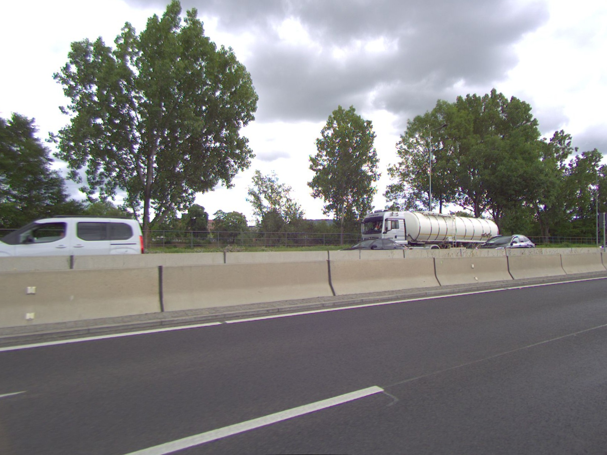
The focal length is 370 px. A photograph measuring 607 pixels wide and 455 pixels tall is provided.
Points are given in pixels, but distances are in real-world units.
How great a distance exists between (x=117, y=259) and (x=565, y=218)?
264 ft

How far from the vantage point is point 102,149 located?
30.3 metres

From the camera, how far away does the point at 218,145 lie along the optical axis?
102ft

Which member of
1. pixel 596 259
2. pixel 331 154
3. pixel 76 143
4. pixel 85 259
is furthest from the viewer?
pixel 331 154

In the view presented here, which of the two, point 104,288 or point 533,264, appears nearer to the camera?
point 104,288

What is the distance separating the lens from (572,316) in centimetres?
666

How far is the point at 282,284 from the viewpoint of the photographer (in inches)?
299

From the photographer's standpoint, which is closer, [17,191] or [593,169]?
[17,191]

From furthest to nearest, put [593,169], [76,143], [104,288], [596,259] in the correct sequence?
[593,169] > [76,143] > [596,259] > [104,288]

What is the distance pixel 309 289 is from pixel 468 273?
219 inches

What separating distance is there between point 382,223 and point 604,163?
5782cm

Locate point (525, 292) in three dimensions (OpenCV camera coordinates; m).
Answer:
(5.42, 1.54, 9.03)

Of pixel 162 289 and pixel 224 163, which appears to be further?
pixel 224 163

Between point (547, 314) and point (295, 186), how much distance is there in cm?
3430

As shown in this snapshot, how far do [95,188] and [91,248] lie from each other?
22.8 meters

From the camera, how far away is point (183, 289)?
656cm

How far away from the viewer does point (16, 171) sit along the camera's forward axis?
2499 centimetres

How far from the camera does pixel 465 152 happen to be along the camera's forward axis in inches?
1589

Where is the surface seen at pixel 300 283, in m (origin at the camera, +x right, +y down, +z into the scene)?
(-0.06, 1.12, 7.82)

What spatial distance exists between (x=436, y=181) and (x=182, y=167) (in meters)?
31.3

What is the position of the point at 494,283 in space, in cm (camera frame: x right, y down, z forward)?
(539, 153, 1043)

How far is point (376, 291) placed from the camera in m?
8.58

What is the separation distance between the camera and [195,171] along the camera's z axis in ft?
96.5
